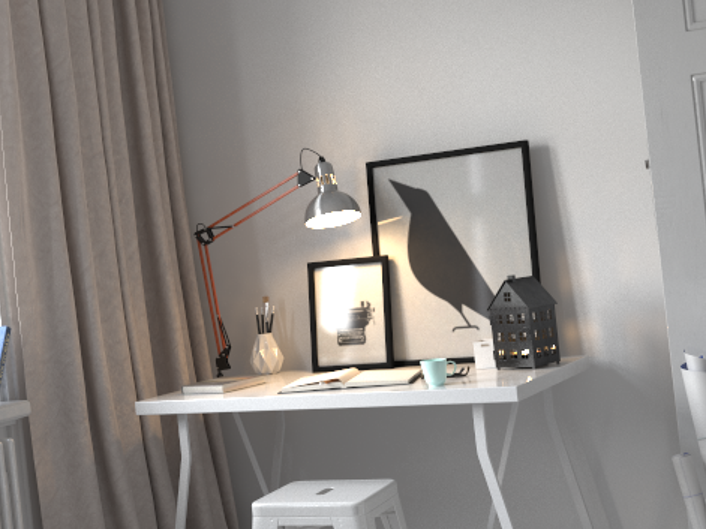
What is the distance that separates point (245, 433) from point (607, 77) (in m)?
1.44

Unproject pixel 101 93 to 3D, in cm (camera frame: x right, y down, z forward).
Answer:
(-75, -51, 392)

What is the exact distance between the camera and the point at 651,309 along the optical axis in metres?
3.75

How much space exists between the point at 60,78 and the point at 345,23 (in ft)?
2.97

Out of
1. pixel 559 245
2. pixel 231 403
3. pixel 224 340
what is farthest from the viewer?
pixel 224 340

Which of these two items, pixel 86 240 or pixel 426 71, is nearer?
pixel 86 240

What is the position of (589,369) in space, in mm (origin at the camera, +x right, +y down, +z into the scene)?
(655, 293, 3826)

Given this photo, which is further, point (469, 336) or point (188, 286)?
point (188, 286)

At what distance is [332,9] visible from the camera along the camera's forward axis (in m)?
4.09

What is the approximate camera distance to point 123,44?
13.5ft

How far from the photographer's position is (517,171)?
3825 millimetres

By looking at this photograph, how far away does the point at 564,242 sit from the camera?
151 inches

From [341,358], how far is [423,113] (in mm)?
770

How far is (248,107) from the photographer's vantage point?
423 centimetres

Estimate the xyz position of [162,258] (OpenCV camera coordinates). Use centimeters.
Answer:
(-59, -2, 406)

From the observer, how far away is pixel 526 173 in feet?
12.5

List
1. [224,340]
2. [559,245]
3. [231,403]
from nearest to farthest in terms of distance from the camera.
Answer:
[231,403] < [559,245] < [224,340]

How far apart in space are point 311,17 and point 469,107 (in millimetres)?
590

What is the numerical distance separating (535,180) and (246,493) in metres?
1.38

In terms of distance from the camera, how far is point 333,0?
4.08 m

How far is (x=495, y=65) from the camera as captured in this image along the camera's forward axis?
3.89 meters

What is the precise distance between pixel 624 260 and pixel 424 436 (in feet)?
2.61
